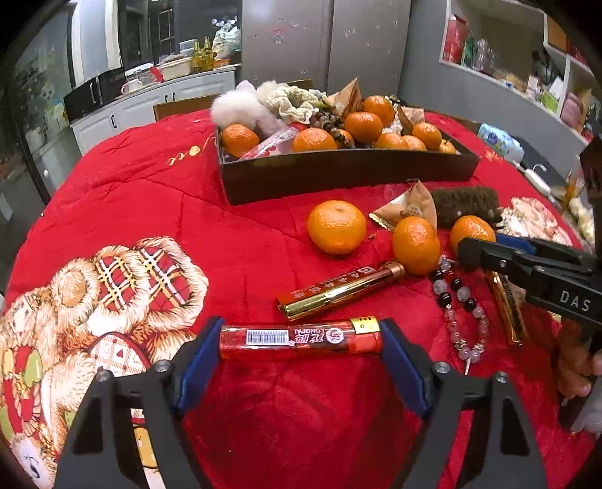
Between the surface at (x=413, y=318) and the surface at (x=192, y=119), which is nearer the lens?
Answer: The surface at (x=413, y=318).
what depth is the surface at (x=317, y=122) at
Answer: Approximately 19.9 centimetres.
farther from camera: the surface at (x=363, y=151) or the surface at (x=380, y=435)?
Answer: The surface at (x=363, y=151).
Tell me how far it is between the surface at (x=480, y=361) and the surface at (x=380, y=435).
Answer: Approximately 8.0 centimetres.
Could you figure out which of the surface at (x=342, y=183) and the surface at (x=480, y=361) is farther away?
Answer: The surface at (x=342, y=183).
